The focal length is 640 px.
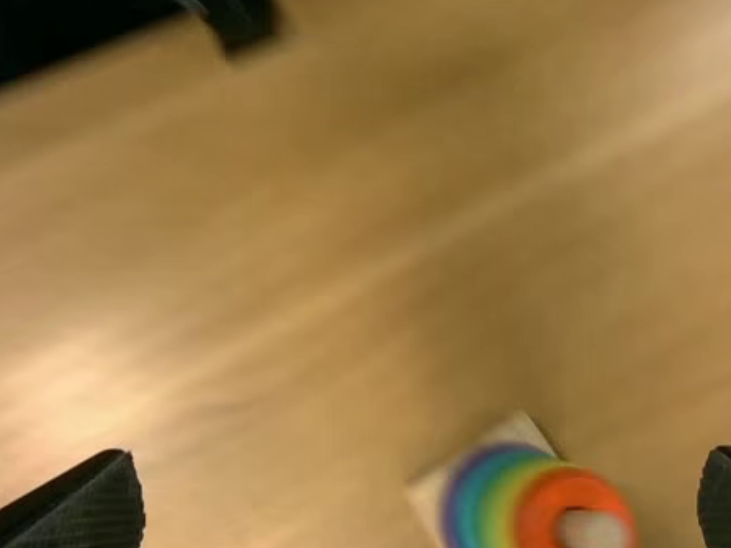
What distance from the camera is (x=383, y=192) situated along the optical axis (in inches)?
17.03

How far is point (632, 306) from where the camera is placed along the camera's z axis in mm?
406

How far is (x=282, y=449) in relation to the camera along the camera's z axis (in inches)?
15.08

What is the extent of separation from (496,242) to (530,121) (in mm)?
97

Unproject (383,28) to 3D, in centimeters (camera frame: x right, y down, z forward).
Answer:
(1.4, -18.3, 47.3)

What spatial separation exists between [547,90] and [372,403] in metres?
0.256

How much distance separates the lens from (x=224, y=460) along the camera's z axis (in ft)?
1.251

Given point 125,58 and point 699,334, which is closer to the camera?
point 699,334

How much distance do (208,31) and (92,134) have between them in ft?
0.365

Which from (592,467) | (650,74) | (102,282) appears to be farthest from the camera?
(650,74)

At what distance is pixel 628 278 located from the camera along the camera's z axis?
16.20 inches

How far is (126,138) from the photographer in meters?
0.447

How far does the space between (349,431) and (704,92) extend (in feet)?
1.163

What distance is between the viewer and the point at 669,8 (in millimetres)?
478

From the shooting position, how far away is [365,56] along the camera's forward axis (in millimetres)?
466

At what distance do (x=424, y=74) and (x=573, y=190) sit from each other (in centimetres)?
13.6

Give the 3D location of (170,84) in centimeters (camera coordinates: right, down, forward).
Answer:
(-13.6, -13.4, 46.0)

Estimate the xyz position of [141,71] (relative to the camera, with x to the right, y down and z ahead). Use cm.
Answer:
(-15.8, -14.4, 46.3)

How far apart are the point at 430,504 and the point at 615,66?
33.9 cm

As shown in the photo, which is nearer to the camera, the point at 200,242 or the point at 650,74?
the point at 200,242

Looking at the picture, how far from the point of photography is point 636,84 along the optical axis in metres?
0.458

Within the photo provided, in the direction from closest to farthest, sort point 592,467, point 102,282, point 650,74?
point 592,467, point 102,282, point 650,74

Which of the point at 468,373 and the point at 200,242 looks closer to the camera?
the point at 468,373
